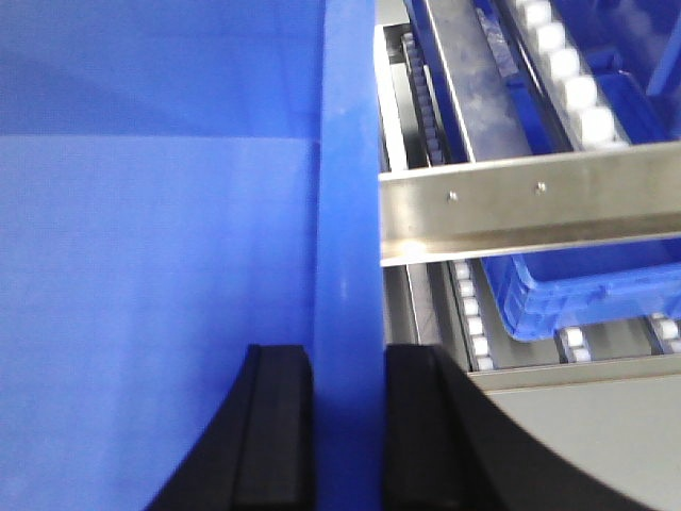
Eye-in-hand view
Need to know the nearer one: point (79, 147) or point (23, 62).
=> Point (23, 62)
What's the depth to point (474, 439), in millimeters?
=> 78 mm
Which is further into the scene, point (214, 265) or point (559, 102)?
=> Point (559, 102)
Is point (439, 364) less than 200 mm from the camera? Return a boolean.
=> True
